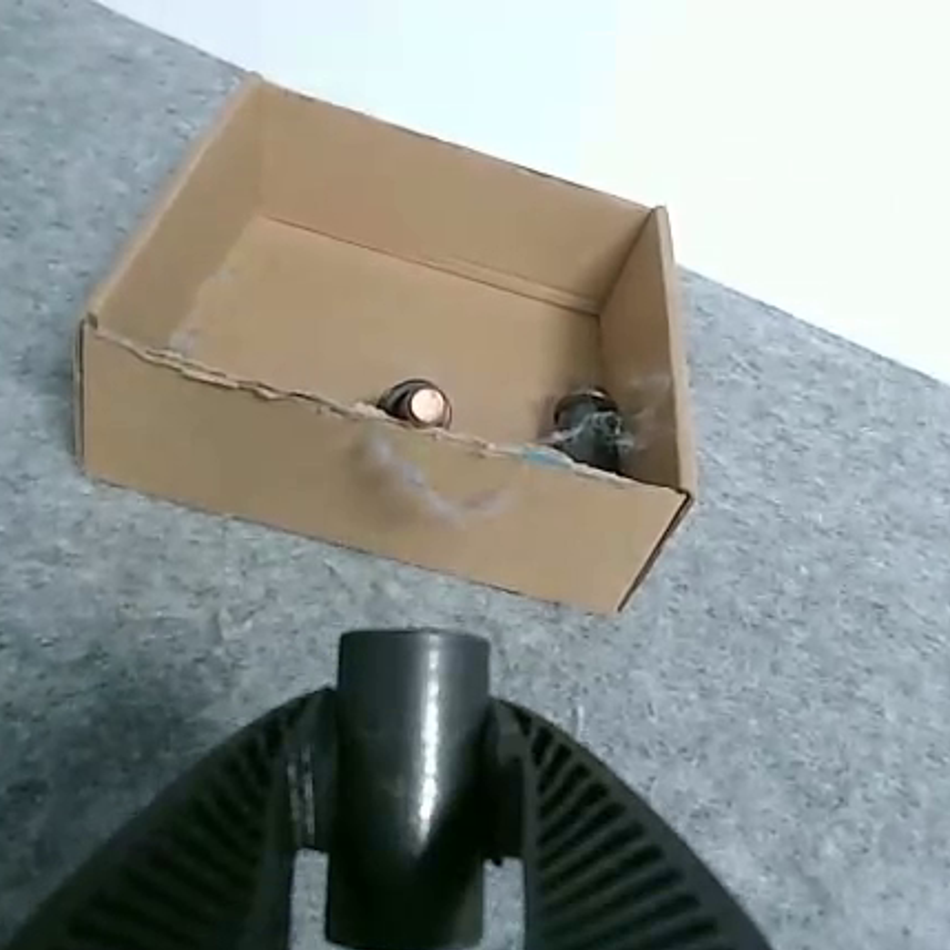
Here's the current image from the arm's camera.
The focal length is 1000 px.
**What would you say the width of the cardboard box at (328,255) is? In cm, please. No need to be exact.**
15

